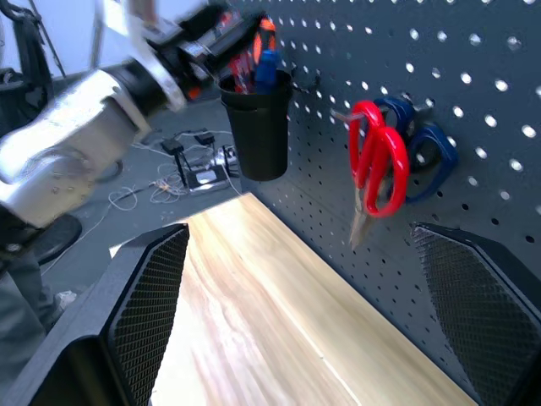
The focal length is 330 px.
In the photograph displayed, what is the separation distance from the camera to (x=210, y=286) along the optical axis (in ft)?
1.631

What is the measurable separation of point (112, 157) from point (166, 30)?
0.367 ft

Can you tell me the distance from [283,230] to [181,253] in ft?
1.614

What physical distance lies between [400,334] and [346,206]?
0.542 feet

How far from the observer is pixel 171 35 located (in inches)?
10.54

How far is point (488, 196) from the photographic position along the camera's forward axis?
9.20 inches

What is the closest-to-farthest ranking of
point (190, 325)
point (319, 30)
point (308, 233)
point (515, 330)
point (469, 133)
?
point (515, 330)
point (469, 133)
point (319, 30)
point (190, 325)
point (308, 233)

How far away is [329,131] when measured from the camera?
369mm

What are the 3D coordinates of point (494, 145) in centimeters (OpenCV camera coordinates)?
(14.9, -3.7, 21.7)

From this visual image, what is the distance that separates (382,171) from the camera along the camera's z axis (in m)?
0.253

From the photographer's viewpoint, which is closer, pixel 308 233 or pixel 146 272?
pixel 146 272

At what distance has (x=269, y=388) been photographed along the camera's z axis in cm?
36.3

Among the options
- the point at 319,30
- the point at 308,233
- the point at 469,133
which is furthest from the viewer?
the point at 308,233

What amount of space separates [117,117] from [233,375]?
302 millimetres

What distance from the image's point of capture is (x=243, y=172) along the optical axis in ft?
1.375

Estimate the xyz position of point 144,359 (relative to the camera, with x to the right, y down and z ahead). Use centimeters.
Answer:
(-2.6, 3.3, 7.0)

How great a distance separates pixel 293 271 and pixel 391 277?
0.160 meters

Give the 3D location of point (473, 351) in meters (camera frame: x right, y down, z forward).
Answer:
(0.048, 0.034, 0.076)

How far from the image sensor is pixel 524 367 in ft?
0.203

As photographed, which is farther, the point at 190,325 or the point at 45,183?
the point at 190,325

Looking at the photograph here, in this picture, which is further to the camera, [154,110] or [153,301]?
[154,110]

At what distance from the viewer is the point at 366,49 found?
27.3cm

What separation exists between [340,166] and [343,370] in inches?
8.99
